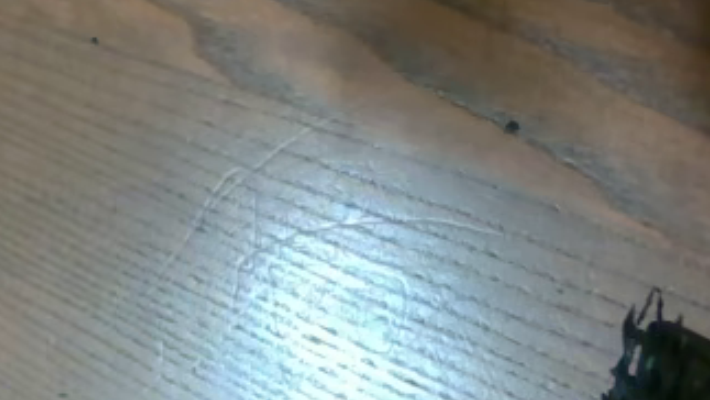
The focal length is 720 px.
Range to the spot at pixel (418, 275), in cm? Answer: 16.2
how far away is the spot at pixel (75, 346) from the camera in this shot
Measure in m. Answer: 0.194
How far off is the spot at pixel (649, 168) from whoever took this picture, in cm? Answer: 14.4
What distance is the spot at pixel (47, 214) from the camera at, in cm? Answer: 18.6
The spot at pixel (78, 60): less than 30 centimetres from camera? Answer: Yep
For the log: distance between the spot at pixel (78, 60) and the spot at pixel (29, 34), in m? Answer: 0.016
